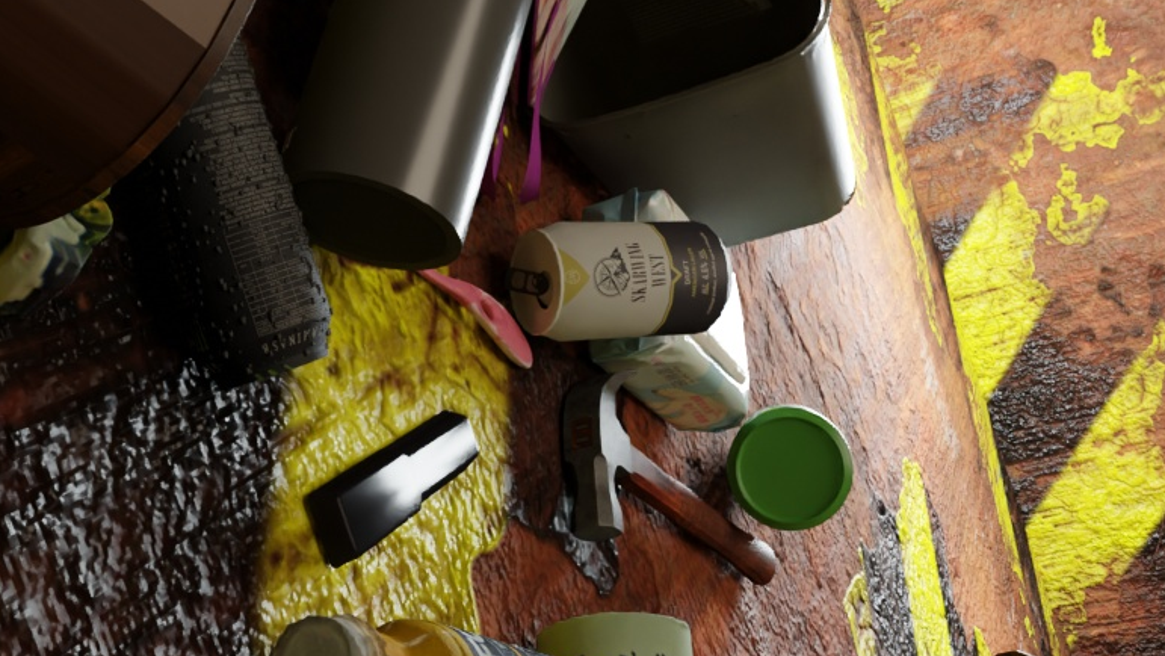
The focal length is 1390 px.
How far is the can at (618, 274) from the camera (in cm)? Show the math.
Opposite edges: (507, 285), (731, 272)
True size ≈ 12.4 cm
Size in the image = sqrt((731 - 507)^2 + (285 - 272)^2) = 224 px
Distance = focal length * true size / size in the image = 1390 * 12.4 / 224 = 76.9 cm
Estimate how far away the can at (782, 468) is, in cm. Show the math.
Opposite edges: (725, 470), (854, 470)
True size ≈ 9.1 cm
Size in the image = 854 - 725 = 129 px
Distance = focal length * true size / size in the image = 1390 * 9.1 / 129 = 98.1 cm
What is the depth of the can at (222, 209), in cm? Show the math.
Opposite edges: (221, 60), (321, 358)
True size ≈ 11.2 cm
Size in the image = sqrt((321 - 221)^2 + (358 - 60)^2) = 314 px
Distance = focal length * true size / size in the image = 1390 * 11.2 / 314 = 49.6 cm
